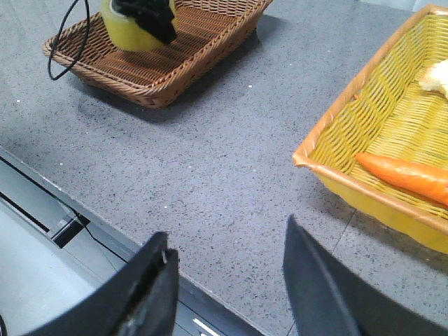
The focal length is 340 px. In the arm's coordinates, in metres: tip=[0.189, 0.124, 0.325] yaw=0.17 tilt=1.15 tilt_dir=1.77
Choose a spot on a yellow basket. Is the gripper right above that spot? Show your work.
Yellow basket: at (383, 115)
Spot straight below the gripper: below the image
Error right in the image ≈ 0.184 m
Error up in the image ≈ 0.288 m
Image right, in the arm's axes = (cos(yaw), sin(yaw)) = (cos(0.17), sin(0.17)) = (0.986, 0.169)
Image up, in the arm's axes = (-sin(yaw), cos(yaw)) = (-0.169, 0.986)
Move = error right · image right + error up · image up = 0.184 · (0.986, 0.169) + 0.288 · (-0.169, 0.986) = (0.133, 0.315) m
Target = tip + move = (0.189, 0.124) + (0.133, 0.315) = (0.322, 0.439) m
Distance to move = √(0.133² + 0.315²) = 0.342 m
Lined up (within 0.02 m)? 0.342 ≥ 0.02, so no
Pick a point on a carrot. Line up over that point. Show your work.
Carrot: at (425, 180)
Spot straight below the gripper: below the image
Error right in the image ≈ 0.178 m
Error up in the image ≈ 0.162 m
Image right, in the arm's axes = (cos(yaw), sin(yaw)) = (cos(0.17), sin(0.17)) = (0.986, 0.169)
Image up, in the arm's axes = (-sin(yaw), cos(yaw)) = (-0.169, 0.986)
Move = error right · image right + error up · image up = 0.178 · (0.986, 0.169) + 0.162 · (-0.169, 0.986) = (0.148, 0.190) m
Target = tip + move = (0.189, 0.124) + (0.148, 0.190) = (0.337, 0.314) m
Distance to move = √(0.148² + 0.190²) = 0.241 m
Lined up before moving (within 0.02 m)? 0.241 ≥ 0.02, so no
